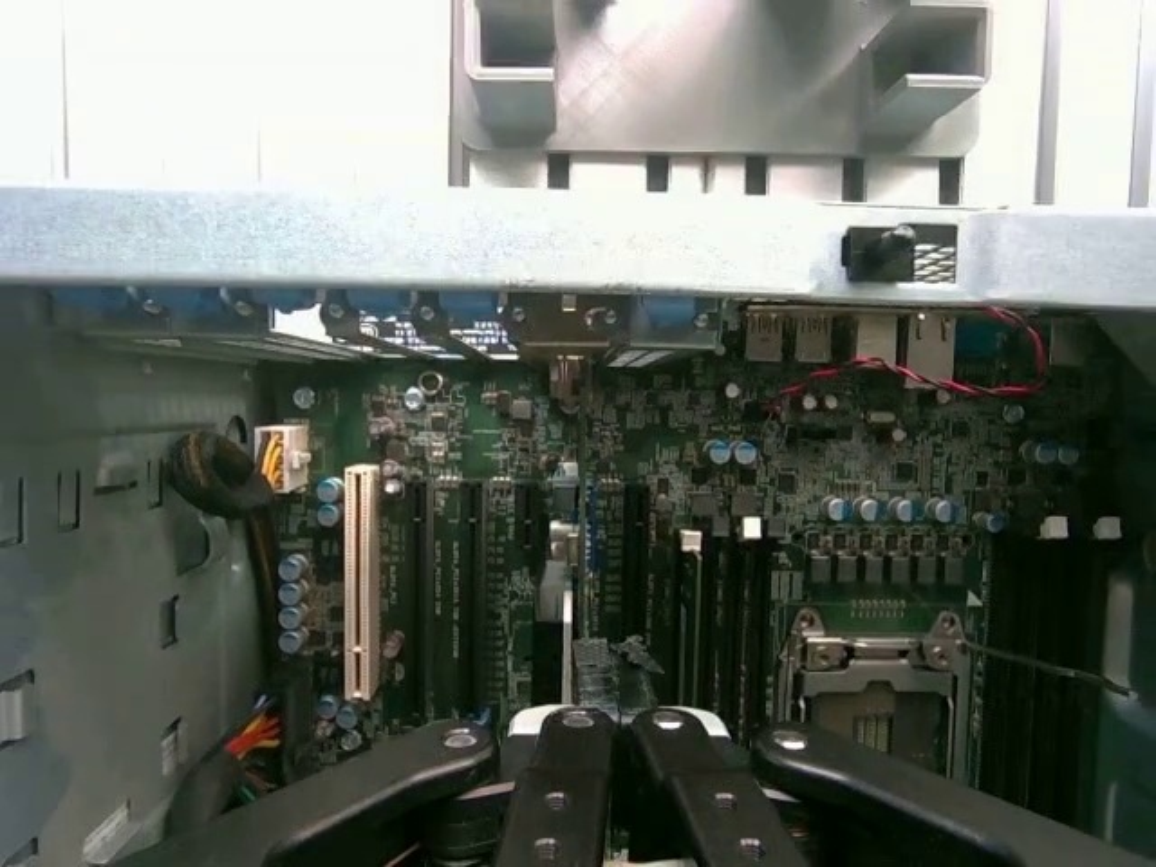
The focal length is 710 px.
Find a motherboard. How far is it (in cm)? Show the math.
Pixel: (772, 515)
Opposite edges: (278, 536), (993, 547)
Size in the image = sqrt((993 - 278)^2 + (547 - 536)^2) = 715 px
Actual size: about 27.6 cm
Depth = focal length * actual size / size in the image = 710 * 27.6 / 715 = 27.4 cm
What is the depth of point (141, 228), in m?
0.116
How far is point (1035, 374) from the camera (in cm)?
27.0
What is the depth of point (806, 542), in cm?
27.3
